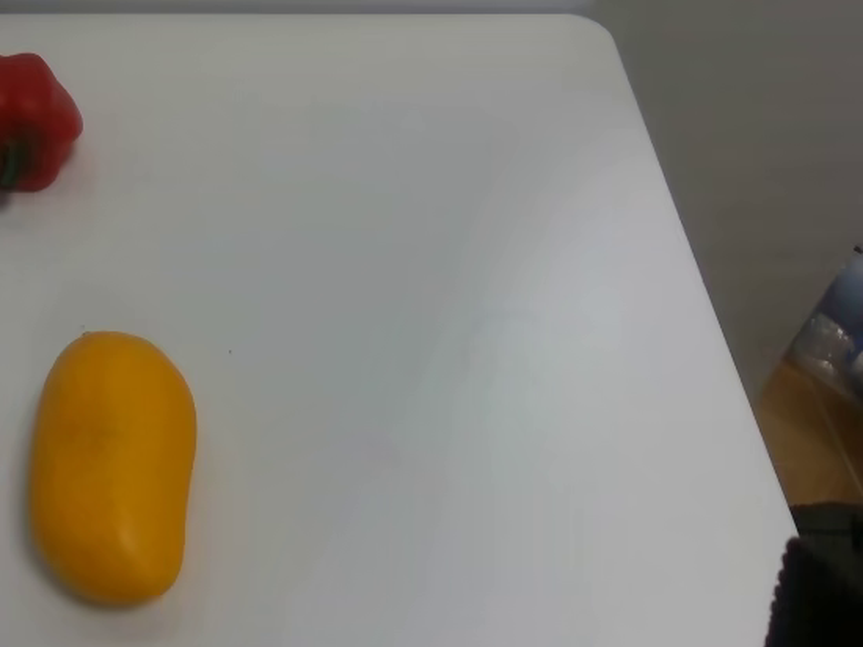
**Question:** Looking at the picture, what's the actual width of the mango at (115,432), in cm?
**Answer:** 6.5cm

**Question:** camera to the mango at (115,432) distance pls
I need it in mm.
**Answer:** 372mm

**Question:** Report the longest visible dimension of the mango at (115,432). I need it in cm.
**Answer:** 11.4cm

